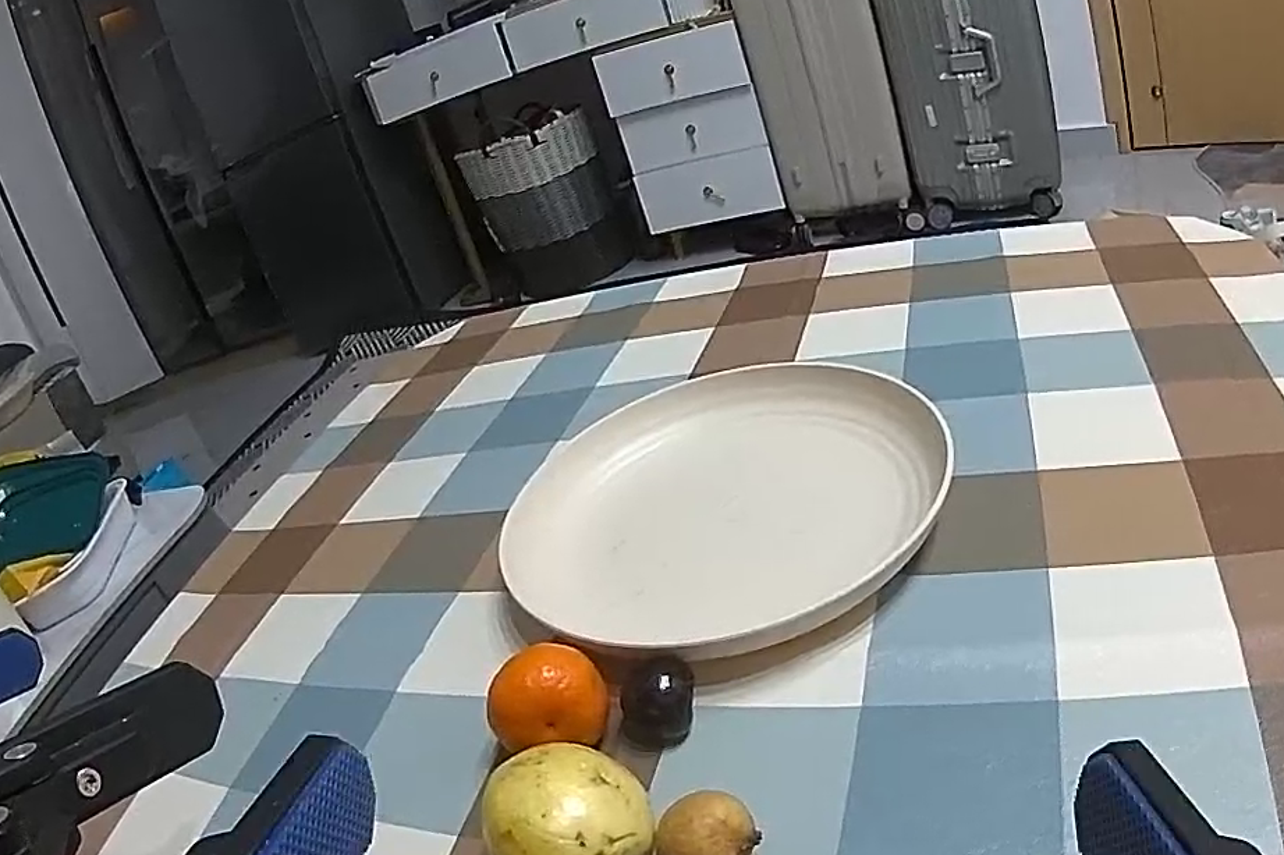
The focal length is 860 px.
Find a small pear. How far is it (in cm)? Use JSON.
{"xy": [706, 838], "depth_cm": 22.4}
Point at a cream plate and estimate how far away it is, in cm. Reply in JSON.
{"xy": [724, 507], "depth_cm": 38.5}
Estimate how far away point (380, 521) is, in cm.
47.1
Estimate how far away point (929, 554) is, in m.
0.331
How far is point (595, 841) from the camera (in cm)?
21.7
